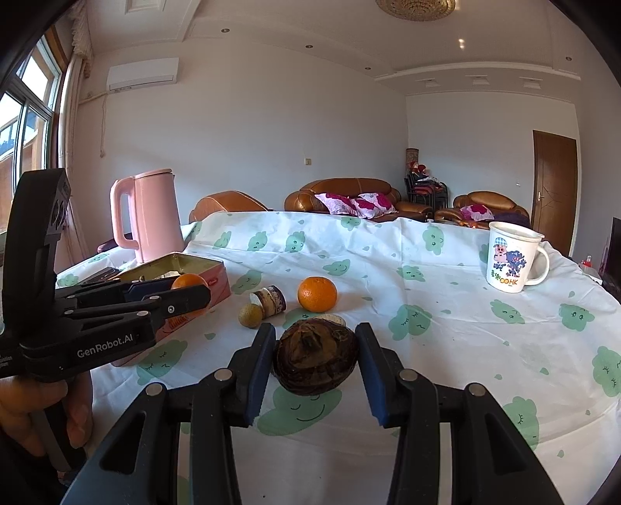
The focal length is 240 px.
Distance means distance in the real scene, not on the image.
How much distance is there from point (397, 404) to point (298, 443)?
9.9 centimetres

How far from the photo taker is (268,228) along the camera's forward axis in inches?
21.38

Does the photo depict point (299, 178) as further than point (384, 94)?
No

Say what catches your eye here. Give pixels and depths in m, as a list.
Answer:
- dark brown mangosteen (315, 359): 0.097 m

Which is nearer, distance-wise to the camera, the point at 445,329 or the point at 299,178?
the point at 445,329

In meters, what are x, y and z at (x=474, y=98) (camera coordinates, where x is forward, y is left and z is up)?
(2.705, -2.890, 3.035)

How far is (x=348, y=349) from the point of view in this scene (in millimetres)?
102

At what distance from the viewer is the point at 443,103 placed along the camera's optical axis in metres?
3.226

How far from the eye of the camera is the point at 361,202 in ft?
9.447

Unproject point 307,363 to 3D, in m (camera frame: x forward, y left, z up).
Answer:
(0.096, 0.002, -0.041)

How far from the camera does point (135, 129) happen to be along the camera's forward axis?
1597 mm

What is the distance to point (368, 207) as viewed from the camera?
284.5 centimetres

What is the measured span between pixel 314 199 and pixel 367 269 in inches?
97.18

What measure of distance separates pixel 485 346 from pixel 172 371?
0.307 m

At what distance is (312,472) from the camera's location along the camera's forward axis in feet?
0.336

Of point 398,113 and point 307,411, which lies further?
point 398,113

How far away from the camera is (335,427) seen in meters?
0.135

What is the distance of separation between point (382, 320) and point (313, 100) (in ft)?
11.219
